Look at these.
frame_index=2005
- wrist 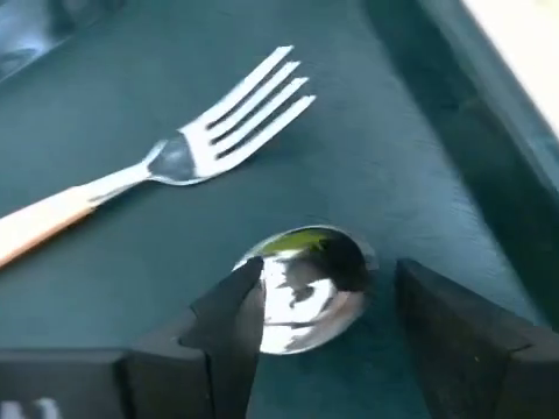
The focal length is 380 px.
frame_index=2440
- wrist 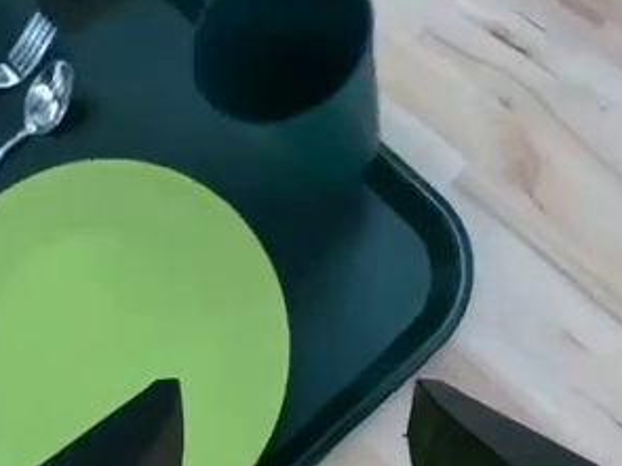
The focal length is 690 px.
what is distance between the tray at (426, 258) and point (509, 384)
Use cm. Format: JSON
{"estimate_cm": 9.0}
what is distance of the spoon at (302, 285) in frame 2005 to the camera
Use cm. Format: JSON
{"estimate_cm": 11.2}
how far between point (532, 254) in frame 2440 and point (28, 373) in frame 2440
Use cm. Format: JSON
{"estimate_cm": 32.8}
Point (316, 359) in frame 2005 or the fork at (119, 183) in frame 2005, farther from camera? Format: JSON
{"estimate": "fork at (119, 183) in frame 2005"}
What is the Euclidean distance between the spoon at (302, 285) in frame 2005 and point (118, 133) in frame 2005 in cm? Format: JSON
{"estimate_cm": 9.4}
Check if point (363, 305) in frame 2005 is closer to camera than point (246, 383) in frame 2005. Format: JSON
{"estimate": false}
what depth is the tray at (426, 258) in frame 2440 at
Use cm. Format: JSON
{"estimate_cm": 43.5}
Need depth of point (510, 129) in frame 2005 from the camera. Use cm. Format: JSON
{"estimate_cm": 9.3}
